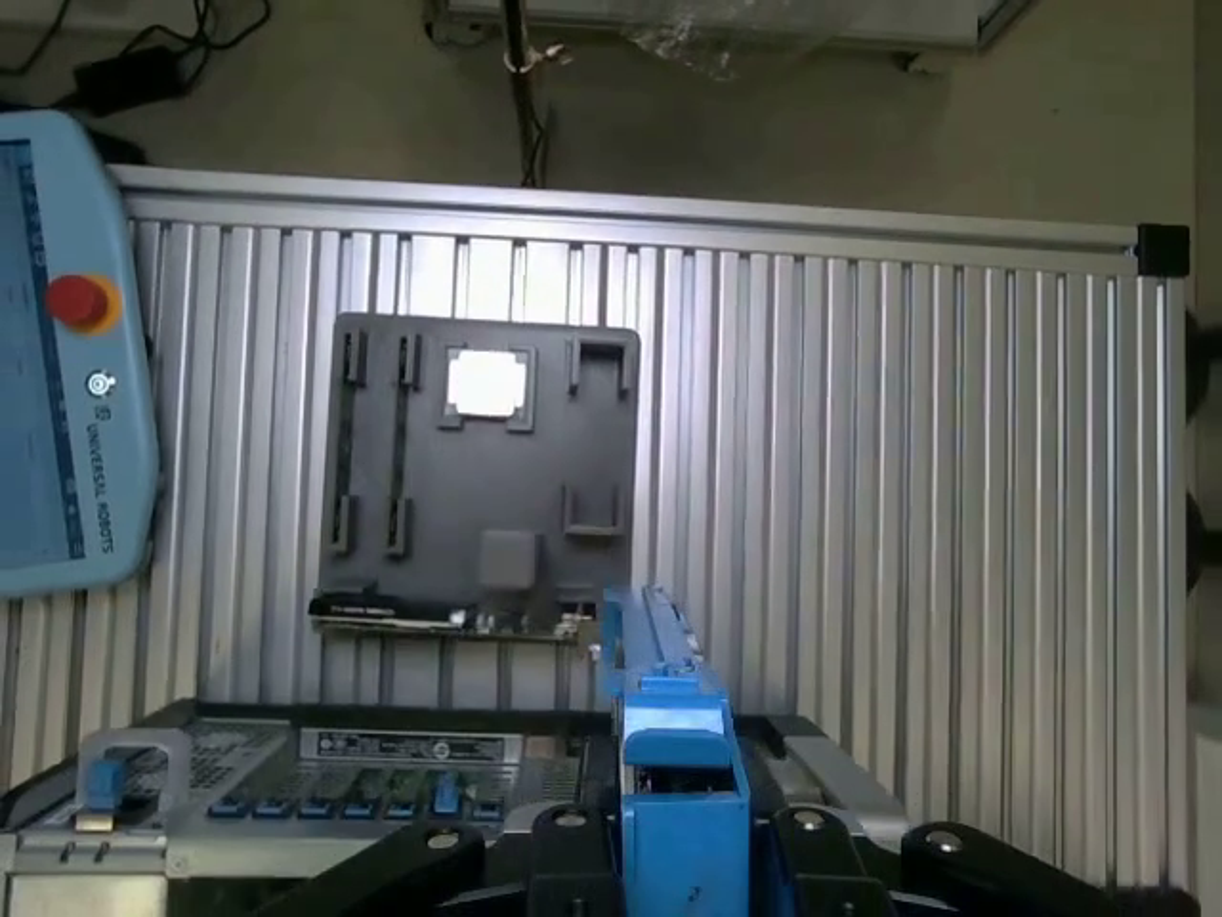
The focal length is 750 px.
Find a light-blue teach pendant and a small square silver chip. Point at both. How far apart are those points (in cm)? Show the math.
Light-blue teach pendant: pixel (56, 384), depth ≈ 45.8 cm
Small square silver chip: pixel (485, 384), depth ≈ 49.4 cm
Difference across the image ≈ 26.0 cm
Depth difference = 49.4 − 45.8 = 3.6 cm
Total distance = √(difference across the image² + depth difference²) = √(26.0² + 3.6²) = 26.2 cm
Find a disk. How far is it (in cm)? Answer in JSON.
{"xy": [676, 801], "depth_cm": 10.3}
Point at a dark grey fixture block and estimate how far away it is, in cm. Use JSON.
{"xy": [478, 497], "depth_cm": 50.0}
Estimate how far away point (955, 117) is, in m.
1.449
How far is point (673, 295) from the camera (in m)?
0.527
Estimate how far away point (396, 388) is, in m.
0.498
